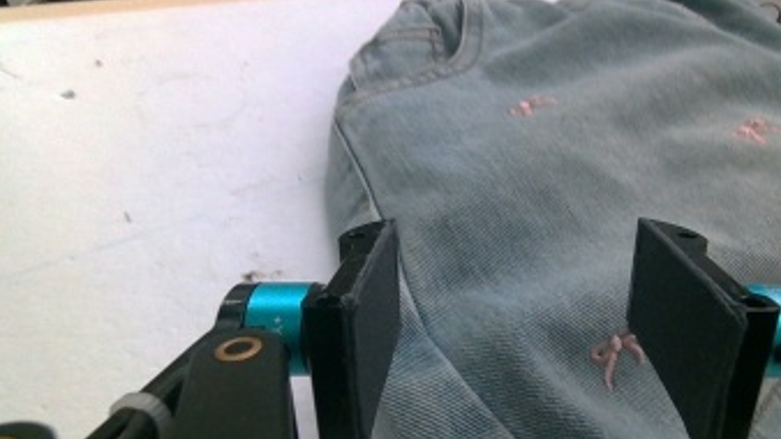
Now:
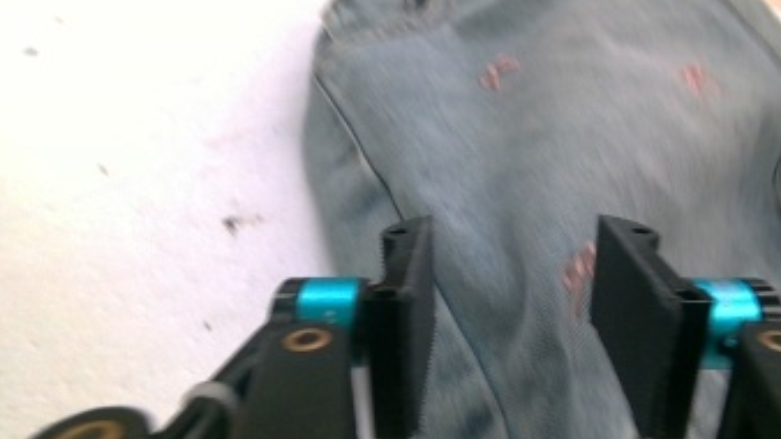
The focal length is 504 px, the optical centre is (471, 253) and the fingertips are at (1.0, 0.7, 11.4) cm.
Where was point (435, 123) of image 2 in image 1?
[456, 159]
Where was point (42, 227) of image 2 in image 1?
[62, 278]
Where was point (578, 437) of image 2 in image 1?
out of view
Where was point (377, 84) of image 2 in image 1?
[395, 133]
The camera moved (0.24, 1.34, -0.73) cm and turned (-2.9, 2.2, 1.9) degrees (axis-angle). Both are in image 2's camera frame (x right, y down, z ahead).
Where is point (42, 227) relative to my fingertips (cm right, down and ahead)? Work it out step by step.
In image 1: (62, 278)
Lens distortion: small
Corrected for the turn = (62, 278) rotated by (2.9, -2.2, -1.9) degrees = (30, 267)
Disparity in y = 267 - 227 = 40 px
Pixels from centre = 267 - 253 = 14 px
Depth = (focal length × move down - pixels from centre × move ahead) / disparity = (504 × 1.34 - 14 × (-0.73)) / 40 = (675.36 - (-10.22)) / 40 = 685.58 / 40 = 17.1 cm
Right of the camera ≈ -14.8 cm
Down from the camera ≈ -0.9 cm
Offset = (right, down, depth) - fingertips = (-14.8, -0.9, 17.1) - (1.0, 0.7, 11.4) = (-15.8, -1.6, 5.7) cm
If I closed now, would that point be between the fingertips? no
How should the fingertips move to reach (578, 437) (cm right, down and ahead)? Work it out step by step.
In image 1: out of view, so can't triangulate
Depth by eye ≈ 12.3 cm
Right of the camera = (x - centre x) × depth / focal length = (578 - 471) × 12.3 / 504 = 2.6 cm
Down from the camera = (y - centre y) × depth / focal length = (437 - 253) × 12.3 / 504 = 4.5 cm
Offset = (right, down, depth) - fingertips = (2.6, 4.5, 12.3) - (1.0, 0.7, 11.4) = (1.6, 3.8, 0.9) cm
If I closed now, would that point be between the fingertips? no
